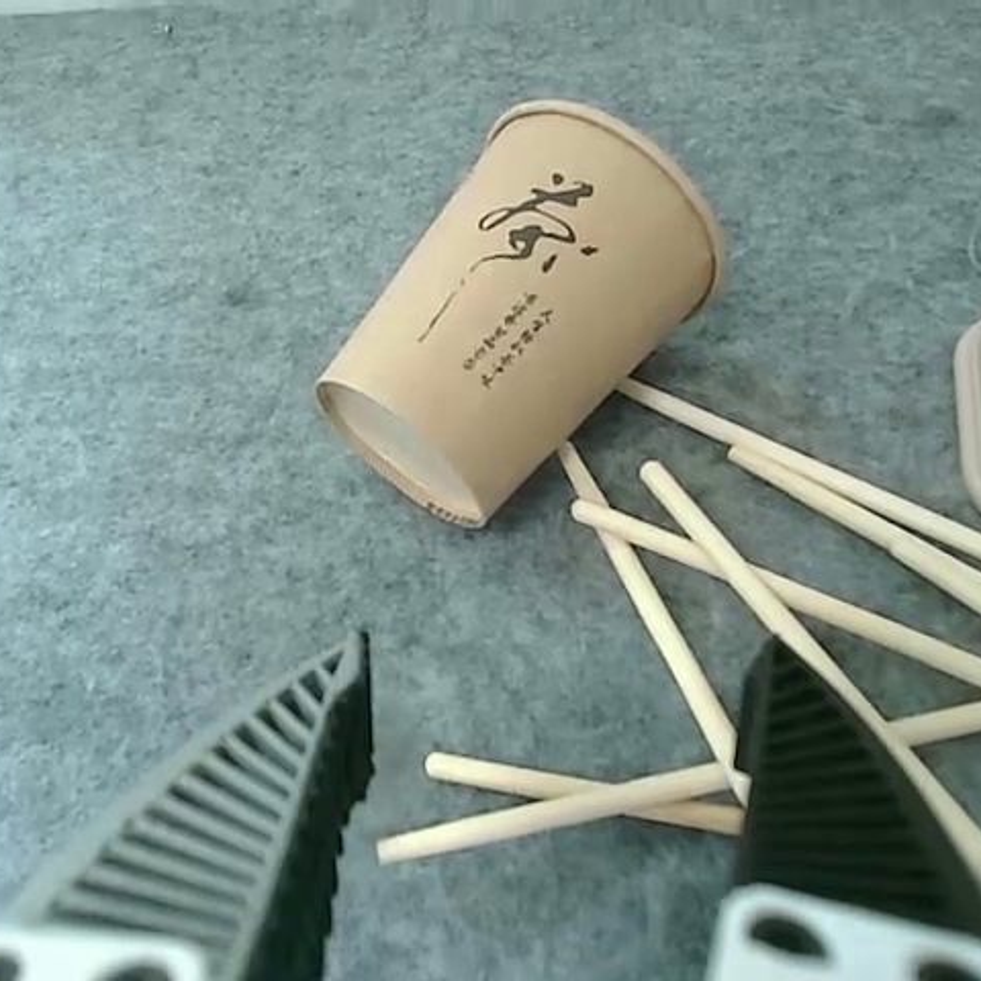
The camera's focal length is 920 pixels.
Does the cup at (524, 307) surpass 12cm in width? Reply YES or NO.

NO

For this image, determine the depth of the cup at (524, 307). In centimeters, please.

18.9cm

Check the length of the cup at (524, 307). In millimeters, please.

96mm

